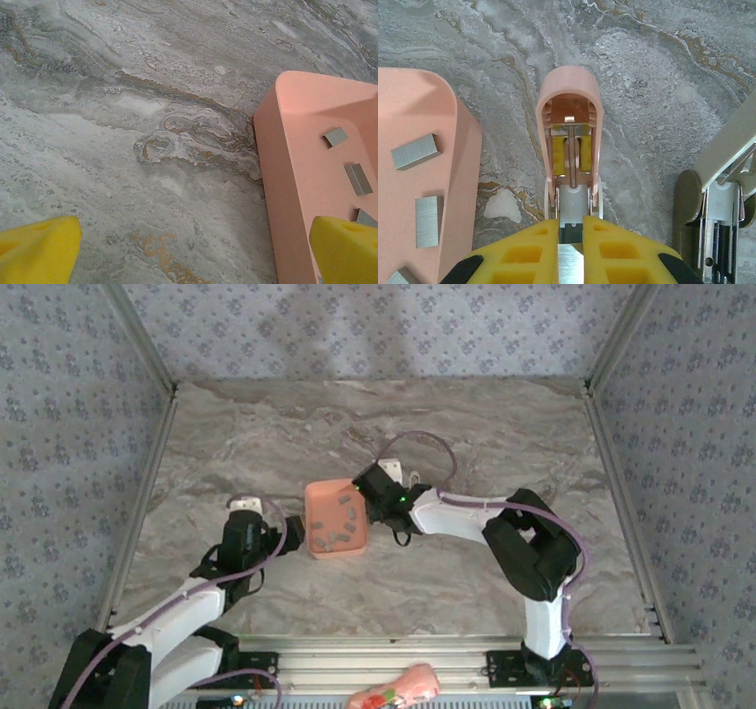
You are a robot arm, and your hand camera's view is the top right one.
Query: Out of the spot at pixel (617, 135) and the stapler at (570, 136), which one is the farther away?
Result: spot at pixel (617, 135)
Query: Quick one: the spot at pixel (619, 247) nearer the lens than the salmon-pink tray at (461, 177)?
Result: yes
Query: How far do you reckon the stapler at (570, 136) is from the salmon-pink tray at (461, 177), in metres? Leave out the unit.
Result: 0.05
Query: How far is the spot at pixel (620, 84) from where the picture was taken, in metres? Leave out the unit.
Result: 0.14
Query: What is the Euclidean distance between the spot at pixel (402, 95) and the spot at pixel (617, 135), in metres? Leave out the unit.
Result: 0.12
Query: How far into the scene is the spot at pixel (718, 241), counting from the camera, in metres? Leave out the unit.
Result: 0.11
